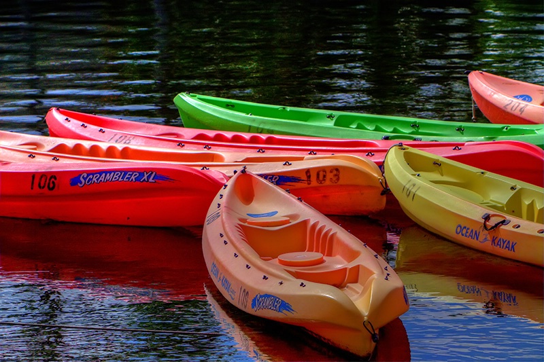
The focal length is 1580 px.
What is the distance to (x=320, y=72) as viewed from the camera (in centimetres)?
3237

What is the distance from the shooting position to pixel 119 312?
12.3 metres

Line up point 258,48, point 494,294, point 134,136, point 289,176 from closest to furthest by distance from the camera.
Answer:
1. point 494,294
2. point 289,176
3. point 134,136
4. point 258,48

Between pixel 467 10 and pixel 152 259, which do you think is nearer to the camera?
pixel 152 259

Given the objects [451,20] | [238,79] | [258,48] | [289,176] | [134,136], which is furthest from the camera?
[451,20]

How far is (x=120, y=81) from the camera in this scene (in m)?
31.4

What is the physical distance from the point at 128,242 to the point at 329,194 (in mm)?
2093

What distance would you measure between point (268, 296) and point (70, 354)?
1.47 meters

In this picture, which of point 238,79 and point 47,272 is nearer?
point 47,272

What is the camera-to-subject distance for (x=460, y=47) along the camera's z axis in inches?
1451

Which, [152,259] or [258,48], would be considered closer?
[152,259]

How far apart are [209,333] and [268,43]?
27495 millimetres

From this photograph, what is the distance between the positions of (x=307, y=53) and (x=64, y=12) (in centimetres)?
1646

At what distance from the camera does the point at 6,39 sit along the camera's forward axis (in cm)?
4166

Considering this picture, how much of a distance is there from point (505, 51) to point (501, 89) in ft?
39.4

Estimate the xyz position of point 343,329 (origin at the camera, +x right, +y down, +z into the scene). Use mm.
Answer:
(459, 948, 10125)

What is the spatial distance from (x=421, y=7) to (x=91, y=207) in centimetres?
3542

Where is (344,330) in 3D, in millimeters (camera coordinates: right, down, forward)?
(463, 957, 10133)

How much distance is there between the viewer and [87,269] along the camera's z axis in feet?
46.8

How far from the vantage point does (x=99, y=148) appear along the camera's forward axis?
18.5 meters

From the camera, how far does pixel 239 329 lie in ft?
38.1

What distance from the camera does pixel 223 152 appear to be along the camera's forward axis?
57.4ft

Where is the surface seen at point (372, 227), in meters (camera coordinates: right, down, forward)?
(1.03, 0.47, 16.17)
